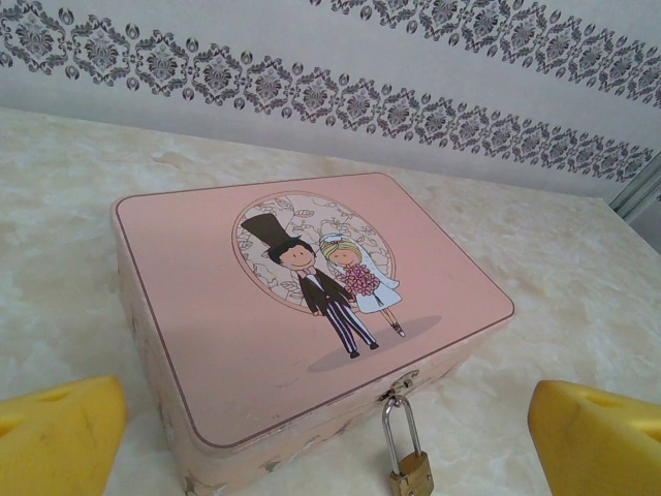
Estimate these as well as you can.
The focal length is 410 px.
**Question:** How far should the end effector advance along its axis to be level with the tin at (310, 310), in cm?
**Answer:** 13.3cm

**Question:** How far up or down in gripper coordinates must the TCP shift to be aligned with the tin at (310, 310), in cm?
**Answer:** down 6.6cm

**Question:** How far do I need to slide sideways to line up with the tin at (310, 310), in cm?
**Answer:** left 1.0cm

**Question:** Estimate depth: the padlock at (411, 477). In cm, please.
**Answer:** 25.1cm

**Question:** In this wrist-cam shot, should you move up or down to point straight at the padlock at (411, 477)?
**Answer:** down

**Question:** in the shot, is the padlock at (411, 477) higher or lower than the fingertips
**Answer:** lower

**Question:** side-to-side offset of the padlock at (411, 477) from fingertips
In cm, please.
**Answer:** right 5.3cm

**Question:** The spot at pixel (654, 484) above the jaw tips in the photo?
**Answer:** no

